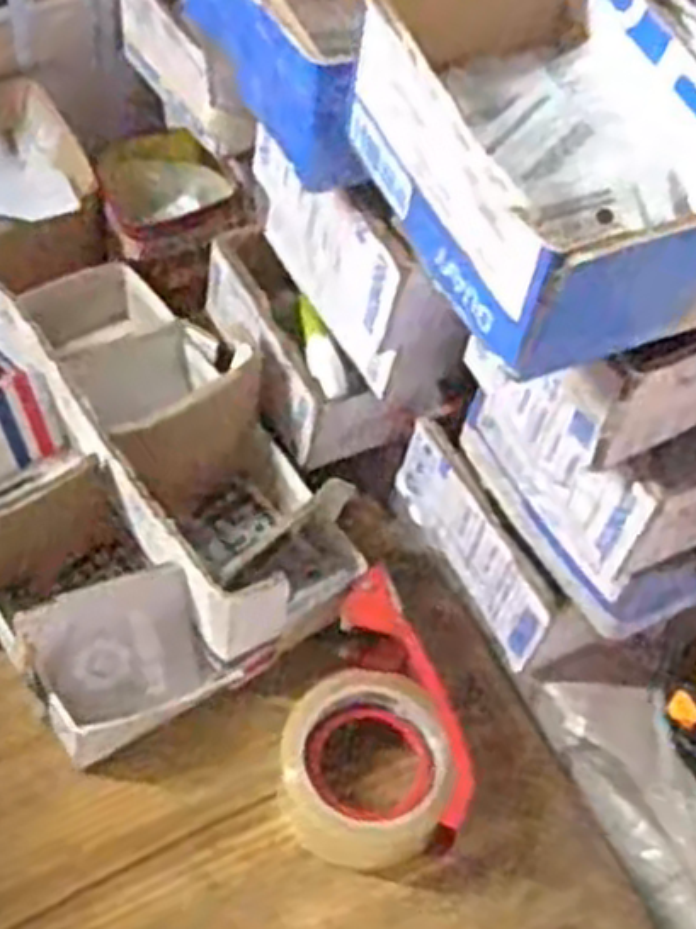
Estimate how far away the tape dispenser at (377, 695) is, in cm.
71.8
